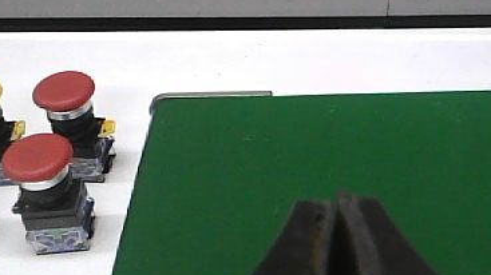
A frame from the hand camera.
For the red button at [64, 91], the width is 3.6 cm.
